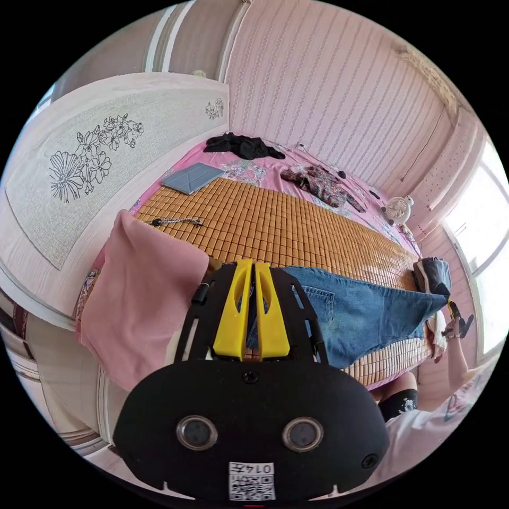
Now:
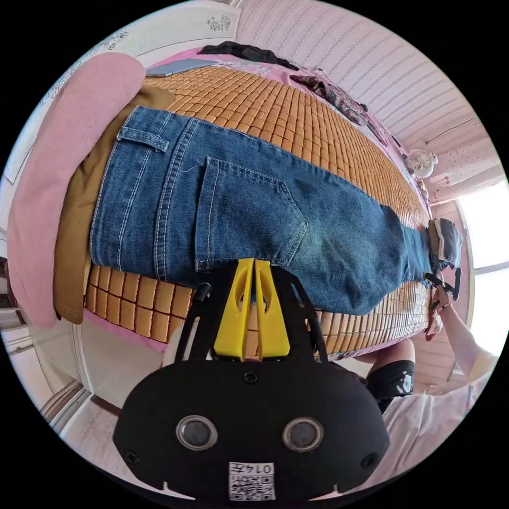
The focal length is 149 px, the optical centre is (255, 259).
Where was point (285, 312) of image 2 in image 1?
on the gripper
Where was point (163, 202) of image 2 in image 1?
hidden
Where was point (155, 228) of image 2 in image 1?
hidden
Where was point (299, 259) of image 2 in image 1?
hidden
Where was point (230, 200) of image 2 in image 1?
hidden
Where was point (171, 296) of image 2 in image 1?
hidden
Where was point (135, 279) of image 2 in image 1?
hidden
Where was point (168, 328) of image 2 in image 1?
hidden
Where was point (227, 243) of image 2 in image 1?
hidden
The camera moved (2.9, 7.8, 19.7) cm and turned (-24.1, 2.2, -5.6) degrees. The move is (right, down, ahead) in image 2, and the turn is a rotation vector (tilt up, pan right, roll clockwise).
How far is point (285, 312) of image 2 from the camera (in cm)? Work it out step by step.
In image 1: it moves with the camera, so can't triangulate
Depth by eye ≈ 7.8 cm
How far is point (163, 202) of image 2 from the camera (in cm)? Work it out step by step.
In image 1: hidden, so can't triangulate
Depth by eye ≈ 14.8 cm
